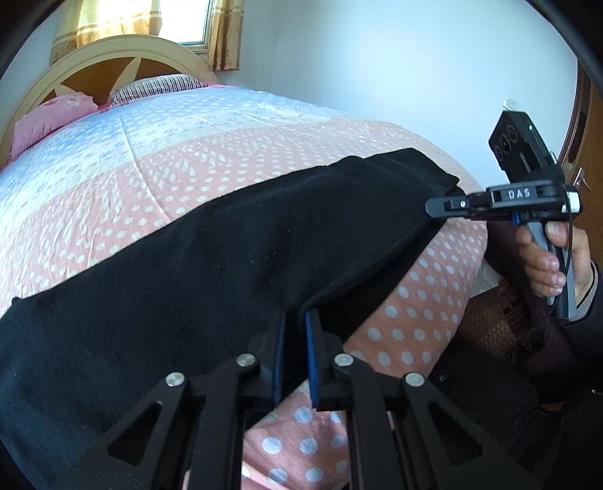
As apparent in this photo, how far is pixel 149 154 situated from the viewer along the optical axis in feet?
0.968

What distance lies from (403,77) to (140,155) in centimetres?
156.3

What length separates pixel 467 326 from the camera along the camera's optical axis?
0.475m

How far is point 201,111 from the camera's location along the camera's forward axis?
0.520 metres

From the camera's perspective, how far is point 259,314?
0.425ft

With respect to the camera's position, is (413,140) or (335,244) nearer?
(335,244)

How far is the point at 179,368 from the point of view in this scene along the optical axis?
0.102 m

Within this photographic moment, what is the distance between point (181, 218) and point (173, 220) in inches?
1.06

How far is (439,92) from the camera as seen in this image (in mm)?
916

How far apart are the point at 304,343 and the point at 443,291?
150 millimetres

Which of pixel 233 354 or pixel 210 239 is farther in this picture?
pixel 210 239

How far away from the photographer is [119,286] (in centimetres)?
12.2

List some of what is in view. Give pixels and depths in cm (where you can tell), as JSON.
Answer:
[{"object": "sunlit window", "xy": [185, 19]}, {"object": "polka-dot quilt", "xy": [188, 158], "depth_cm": 28.4}, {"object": "black pants", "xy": [196, 264], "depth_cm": 14.5}, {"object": "bed", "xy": [211, 158], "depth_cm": 28.3}, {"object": "wooden door", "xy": [592, 124]}]

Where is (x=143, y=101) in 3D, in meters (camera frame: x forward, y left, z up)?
(0.741, 0.728, 0.752)

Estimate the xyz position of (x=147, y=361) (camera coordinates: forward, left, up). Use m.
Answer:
(0.099, 0.080, -0.057)

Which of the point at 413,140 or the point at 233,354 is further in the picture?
the point at 413,140

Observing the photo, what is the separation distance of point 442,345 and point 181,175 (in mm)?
325

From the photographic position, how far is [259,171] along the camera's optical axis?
0.256 meters
